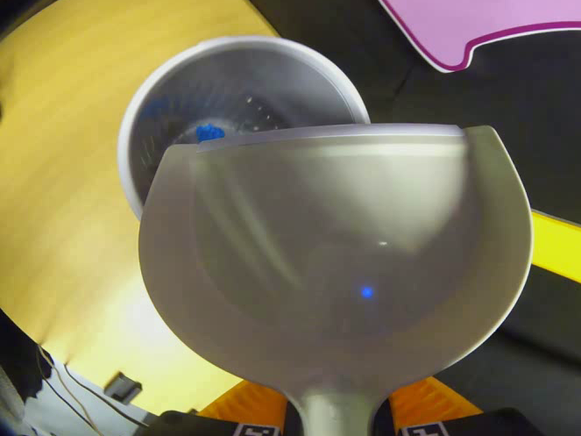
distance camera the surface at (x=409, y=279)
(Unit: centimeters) 14.2 centimetres
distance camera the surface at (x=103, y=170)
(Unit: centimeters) 36.7 centimetres
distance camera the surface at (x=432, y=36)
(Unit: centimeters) 18.9 centimetres
